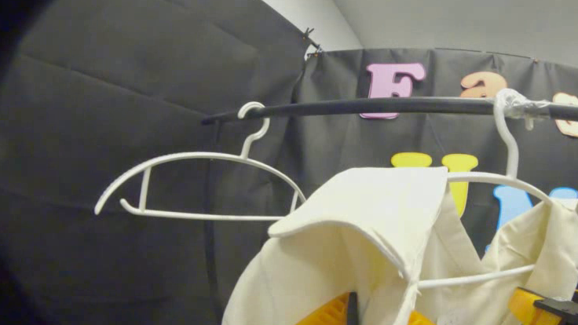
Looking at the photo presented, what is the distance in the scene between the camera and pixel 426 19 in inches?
68.07

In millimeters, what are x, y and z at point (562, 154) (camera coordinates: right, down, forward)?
(899, -43, 461)

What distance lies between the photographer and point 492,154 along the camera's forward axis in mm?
605

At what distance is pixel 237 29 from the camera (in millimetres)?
952

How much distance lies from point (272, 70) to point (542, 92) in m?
1.142

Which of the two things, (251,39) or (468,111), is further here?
(251,39)

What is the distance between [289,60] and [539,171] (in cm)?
123.4

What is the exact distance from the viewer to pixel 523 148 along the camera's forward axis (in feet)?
1.783

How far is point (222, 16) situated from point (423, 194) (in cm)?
110.9

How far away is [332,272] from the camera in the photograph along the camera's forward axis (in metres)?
0.130

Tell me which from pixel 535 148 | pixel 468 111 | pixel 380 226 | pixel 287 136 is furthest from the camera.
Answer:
pixel 287 136

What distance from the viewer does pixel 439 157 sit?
735 mm

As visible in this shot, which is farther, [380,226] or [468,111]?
[468,111]

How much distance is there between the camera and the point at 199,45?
834 mm

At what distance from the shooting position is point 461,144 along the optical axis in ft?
2.248

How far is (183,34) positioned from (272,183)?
31.14 inches

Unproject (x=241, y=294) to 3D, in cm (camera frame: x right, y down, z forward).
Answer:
(-3.3, 8.5, 12.6)

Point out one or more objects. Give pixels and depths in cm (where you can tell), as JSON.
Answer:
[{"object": "cream garment", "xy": [360, 228], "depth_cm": 10.1}, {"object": "empty white hanger", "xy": [195, 188]}, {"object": "black rail", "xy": [470, 107], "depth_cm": 18.5}]
